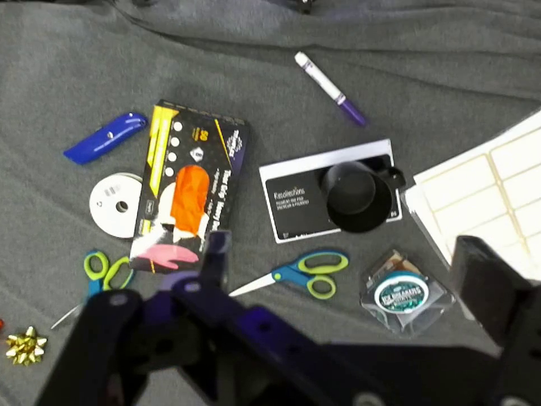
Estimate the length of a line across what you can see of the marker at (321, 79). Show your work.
Actual span ≈ 14.1 cm
Endpoints: (296, 53), (365, 124)
Span in the image = √((365 − 296)² + (124 − 53)²) = 99 px
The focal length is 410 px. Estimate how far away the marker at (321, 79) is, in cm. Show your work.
Depth = focal length × actual span ÷ span in the image = 410 × 14.1 ÷ 99 = 58.4 cm
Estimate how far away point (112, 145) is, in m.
0.63
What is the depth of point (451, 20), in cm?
55.7
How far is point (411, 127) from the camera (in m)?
0.60
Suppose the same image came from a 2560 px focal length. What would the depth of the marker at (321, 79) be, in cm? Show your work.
Depth = focal length × actual span ÷ span in the image = 2560 × 14.1 ÷ 99 = 364.6 cm
